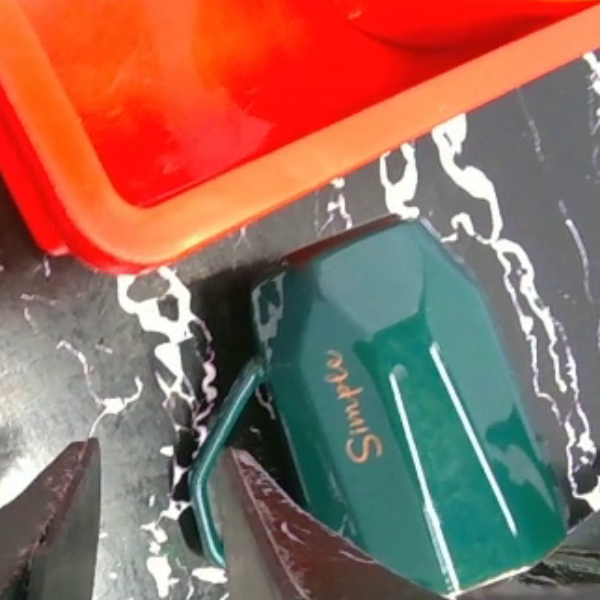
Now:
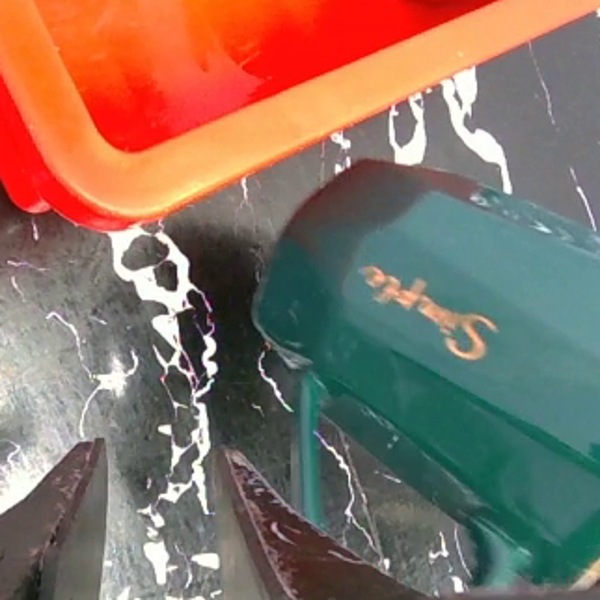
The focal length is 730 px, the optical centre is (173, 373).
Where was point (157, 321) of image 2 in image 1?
[160, 350]
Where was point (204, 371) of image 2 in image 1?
[204, 396]
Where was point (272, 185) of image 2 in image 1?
[270, 223]
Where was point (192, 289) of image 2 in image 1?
[193, 320]
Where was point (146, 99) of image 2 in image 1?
[158, 149]
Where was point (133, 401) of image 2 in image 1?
[136, 424]
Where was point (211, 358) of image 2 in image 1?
[211, 384]
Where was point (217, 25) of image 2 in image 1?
[216, 76]
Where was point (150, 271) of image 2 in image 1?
[153, 303]
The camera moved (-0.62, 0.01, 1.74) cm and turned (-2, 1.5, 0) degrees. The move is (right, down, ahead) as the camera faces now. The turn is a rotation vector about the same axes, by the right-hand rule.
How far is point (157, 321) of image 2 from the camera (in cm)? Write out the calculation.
Match in image 1: (160, 350)
Lens distortion: small
With the camera's turn undone = (160, 350) rotated by (2, -1.5, 0) degrees = (141, 324)
Parallax in x = 141 - 157 = -16 px
Pixels from centre = 141 - 173 = -32 px
Depth = (focal length · move right - pixels from centre · move ahead) / parallax = (730 · (-0.62) - (-32) · 1.74) / (-16) = (-452.6 - (-55.68)) / (-16) = -396.92 / (-16) = 24.8 cm
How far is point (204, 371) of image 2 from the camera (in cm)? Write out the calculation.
Match in image 1: (204, 396)
Lens distortion: small
With the camera's turn undone = (204, 396) rotated by (2, -1.5, 0) degrees = (185, 371)
Parallax in x = 185 - 204 = -19 px
Pixels from centre = 185 - 173 = 12 px
Depth = (focal length · move right - pixels from centre · move ahead) / parallax = (730 · (-0.62) - 12 · 1.74) / (-19) = (-452.6 - 20.88) / (-19) = -473.48 / (-19) = 24.9 cm
